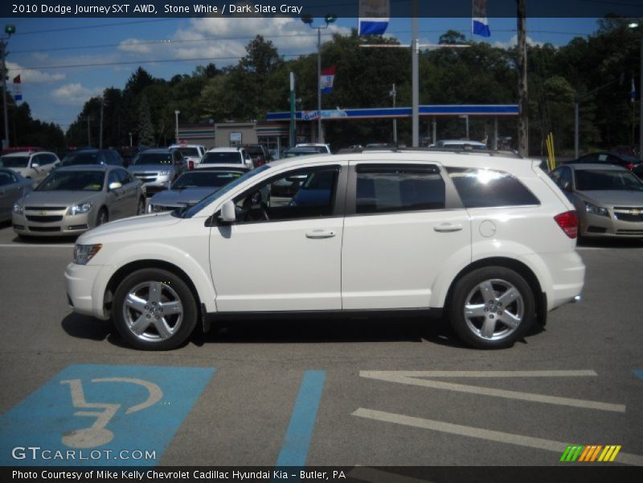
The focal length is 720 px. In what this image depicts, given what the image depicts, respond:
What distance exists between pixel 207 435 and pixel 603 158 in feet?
113

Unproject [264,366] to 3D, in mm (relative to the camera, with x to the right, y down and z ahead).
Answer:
(-512, 1129, 6477)

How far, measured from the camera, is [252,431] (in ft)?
16.2

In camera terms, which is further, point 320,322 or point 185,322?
point 320,322

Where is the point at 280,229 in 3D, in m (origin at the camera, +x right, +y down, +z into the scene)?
(-0.39, -0.11, 6.76)

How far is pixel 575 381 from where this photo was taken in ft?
19.8

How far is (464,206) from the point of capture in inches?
272

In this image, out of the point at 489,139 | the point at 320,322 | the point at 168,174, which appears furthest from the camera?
the point at 489,139

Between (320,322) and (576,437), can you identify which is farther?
(320,322)

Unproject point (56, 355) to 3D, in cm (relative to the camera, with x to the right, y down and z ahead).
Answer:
(-254, 109, 688)

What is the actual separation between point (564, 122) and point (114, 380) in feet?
245

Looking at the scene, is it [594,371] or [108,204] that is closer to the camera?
[594,371]

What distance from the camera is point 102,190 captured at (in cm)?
1595

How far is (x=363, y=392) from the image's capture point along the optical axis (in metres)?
5.75

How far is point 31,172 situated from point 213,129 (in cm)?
4493

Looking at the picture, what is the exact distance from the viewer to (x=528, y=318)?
6.88 m

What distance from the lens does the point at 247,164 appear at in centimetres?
2642

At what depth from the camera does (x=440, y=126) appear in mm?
67938

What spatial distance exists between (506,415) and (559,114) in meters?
74.5

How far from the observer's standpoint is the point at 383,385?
593 cm

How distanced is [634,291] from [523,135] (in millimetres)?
16963

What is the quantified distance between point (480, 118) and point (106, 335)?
196ft

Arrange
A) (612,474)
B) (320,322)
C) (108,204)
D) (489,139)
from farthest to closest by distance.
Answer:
(489,139) > (108,204) > (320,322) > (612,474)
